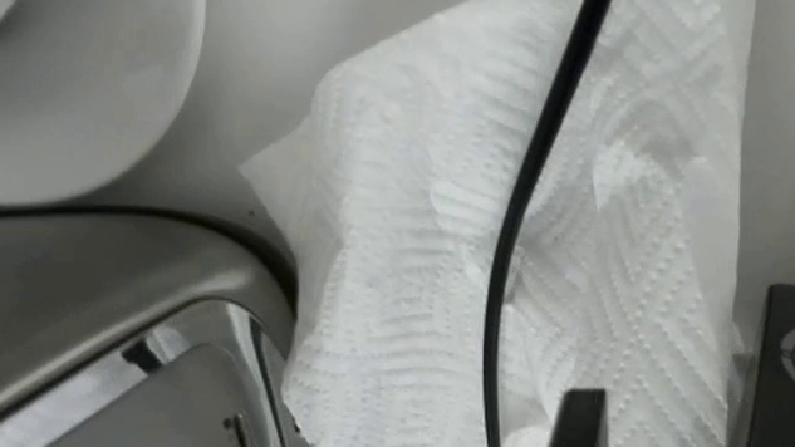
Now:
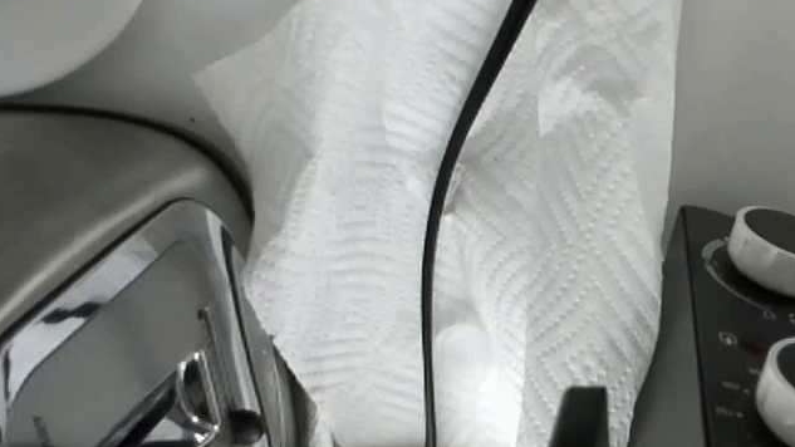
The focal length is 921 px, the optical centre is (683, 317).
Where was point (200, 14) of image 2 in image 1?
[251, 102]
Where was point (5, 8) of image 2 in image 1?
[66, 110]
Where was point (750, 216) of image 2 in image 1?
out of view
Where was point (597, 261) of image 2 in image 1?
[646, 358]
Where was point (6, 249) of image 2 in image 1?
out of view
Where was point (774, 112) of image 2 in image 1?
out of view
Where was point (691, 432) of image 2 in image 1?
out of view
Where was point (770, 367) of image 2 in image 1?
out of view
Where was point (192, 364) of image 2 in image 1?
out of view
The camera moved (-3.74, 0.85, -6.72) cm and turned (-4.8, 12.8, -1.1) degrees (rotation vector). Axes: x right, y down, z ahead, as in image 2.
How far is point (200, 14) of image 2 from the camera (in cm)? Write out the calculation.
Same point in image 1: (251, 102)
Lens distortion: small
With the camera's turn undone = (251, 102) rotated by (4.8, -12.8, 1.1) degrees = (-45, -33)
Parallax in x = -45 - 200 = -245 px
Pixels from centre = -45 - 683 = -728 px
Depth = (focal length · move right - pixels from centre · move ahead) / parallax = (921 · (-3.74) - (-728) · (-6.72)) / (-245) = (-3444.54 - 4892.16) / (-245) = -8336.7 / (-245) = 34.0 cm
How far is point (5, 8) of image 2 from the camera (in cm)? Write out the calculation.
Same point in image 1: (66, 110)
Lens distortion: small
With the camera's turn undone = (66, 110) rotated by (4.8, -12.8, 1.1) degrees = (-310, -44)
Parallax in x = -310 - 5 = -315 px
Pixels from centre = -310 - 683 = -993 px
Depth = (focal length · move right - pixels from centre · move ahead) / parallax = (921 · (-3.74) - (-993) · (-6.72)) / (-315) = (-3444.54 - 6672.96) / (-315) = -10117.5 / (-315) = 32.1 cm
